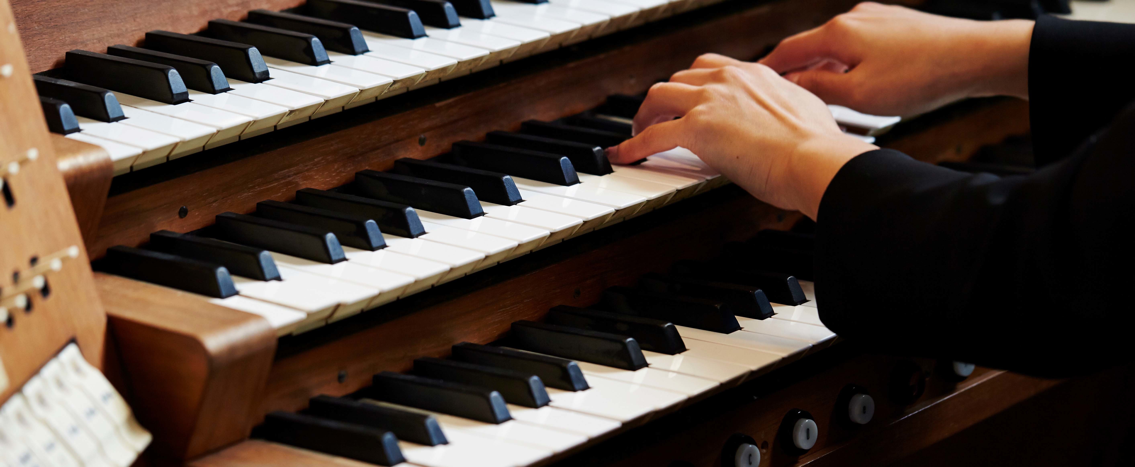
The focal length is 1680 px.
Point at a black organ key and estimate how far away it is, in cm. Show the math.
Location: (440, 397)
Edges: (374, 383), (511, 415)
Size in pixels = √((511 - 374)² + (415 - 383)²) = 141 px
Physical size ≈ 7.7 cm
Depth = focal length · physical size / size in pixels = 1680 · 7.7 / 141 = 91.7 cm
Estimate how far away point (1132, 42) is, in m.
1.111
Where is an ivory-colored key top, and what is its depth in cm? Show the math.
Location: (563, 419)
Edges: (509, 410), (621, 425)
Size in pixels = √((621 - 509)² + (425 - 410)²) = 113 px
Physical size ≈ 6.1 cm
Depth = focal length · physical size / size in pixels = 1680 · 6.1 / 113 = 90.7 cm
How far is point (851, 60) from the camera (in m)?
1.150
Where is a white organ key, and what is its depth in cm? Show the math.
Location: (351, 277)
Edges: (273, 258), (401, 293)
Size in pixels = √((401 - 273)² + (293 - 258)²) = 133 px
Physical size ≈ 7.2 cm
Depth = focal length · physical size / size in pixels = 1680 · 7.2 / 133 = 90.9 cm
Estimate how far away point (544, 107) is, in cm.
116.3
